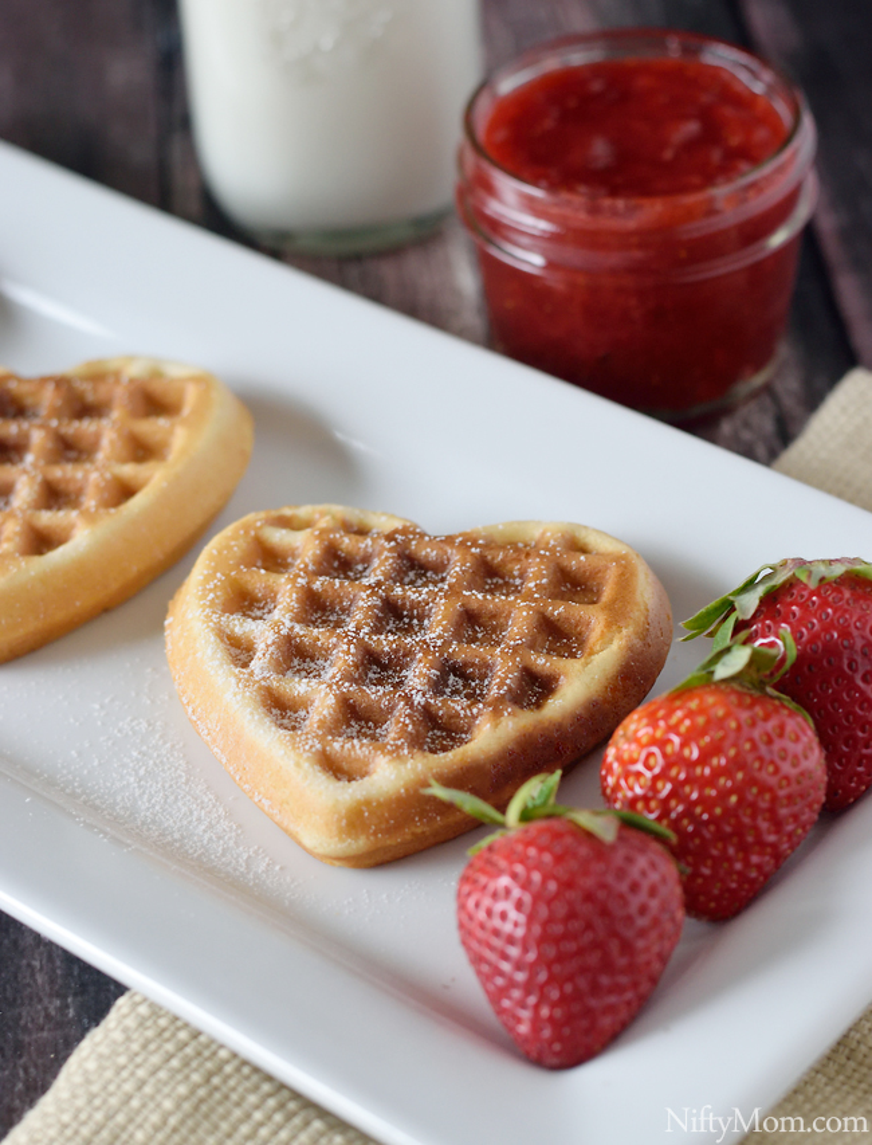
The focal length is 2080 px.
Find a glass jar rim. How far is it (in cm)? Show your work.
Position in the image: (624, 50)
Endpoints: (468, 101), (809, 112)
Size in the image = sqrt((809 - 468)^2 + (112 - 101)^2) = 341 px
Real size: about 7.2 cm
Depth = focal length * real size / size in the image = 2080 * 7.2 / 341 = 43.9 cm
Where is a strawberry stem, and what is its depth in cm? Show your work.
Position in the image: (546, 808)
Endpoints: (425, 789), (667, 827)
Size in the image = sqrt((667 - 425)^2 + (827 - 789)^2) = 245 px
Real size: about 3.5 cm
Depth = focal length * real size / size in the image = 2080 * 3.5 / 245 = 29.7 cm
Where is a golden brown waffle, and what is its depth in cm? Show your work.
Position in the image: (404, 666)
Endpoints: (179, 690), (670, 638)
Size in the image = sqrt((670 - 179)^2 + (690 - 638)^2) = 494 px
Real size: about 8.3 cm
Depth = focal length * real size / size in the image = 2080 * 8.3 / 494 = 34.9 cm
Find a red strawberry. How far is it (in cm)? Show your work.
Position in the image: (565, 920)
Endpoints: (546, 777), (586, 1059)
Size in the image = sqrt((586 - 546)^2 + (1059 - 777)^2) = 285 px
Real size: about 4.0 cm
Depth = focal length * real size / size in the image = 2080 * 4.0 / 285 = 29.2 cm
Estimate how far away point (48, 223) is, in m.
0.458
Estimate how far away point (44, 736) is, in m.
0.366
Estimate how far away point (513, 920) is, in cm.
29.1
